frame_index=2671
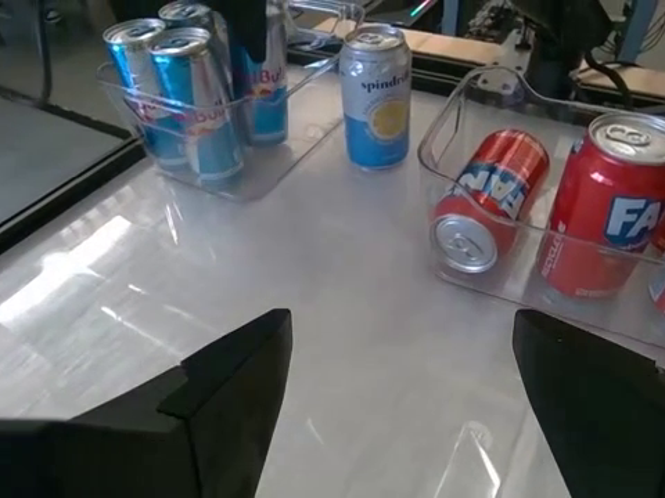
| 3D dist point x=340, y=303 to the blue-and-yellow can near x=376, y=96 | 191 millimetres |
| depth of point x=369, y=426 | 279 millimetres |
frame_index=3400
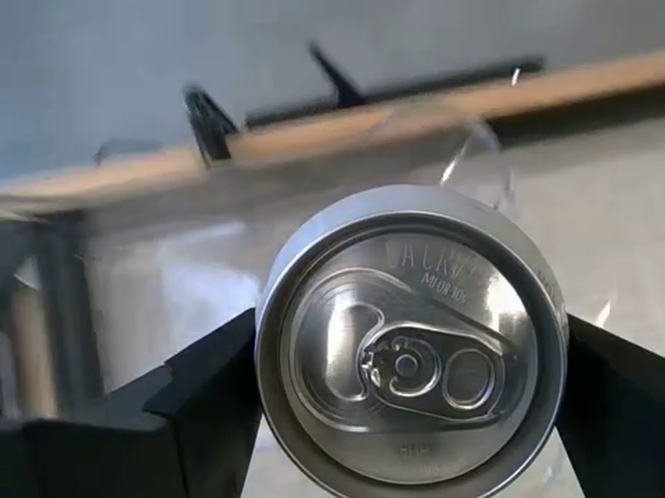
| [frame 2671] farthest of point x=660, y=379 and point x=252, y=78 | point x=252, y=78 |
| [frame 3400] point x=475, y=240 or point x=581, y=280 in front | point x=475, y=240 |
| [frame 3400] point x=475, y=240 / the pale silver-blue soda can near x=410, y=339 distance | 20 millimetres |
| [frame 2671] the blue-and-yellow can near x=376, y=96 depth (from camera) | 402 millimetres |
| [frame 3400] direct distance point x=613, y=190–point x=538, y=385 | 260 millimetres |
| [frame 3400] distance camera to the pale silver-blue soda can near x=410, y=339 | 76 millimetres |
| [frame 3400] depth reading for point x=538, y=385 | 75 millimetres |
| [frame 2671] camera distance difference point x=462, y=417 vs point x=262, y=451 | 188 millimetres |
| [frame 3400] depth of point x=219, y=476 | 78 millimetres |
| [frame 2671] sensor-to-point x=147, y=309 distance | 366 millimetres |
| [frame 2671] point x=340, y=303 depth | 349 millimetres |
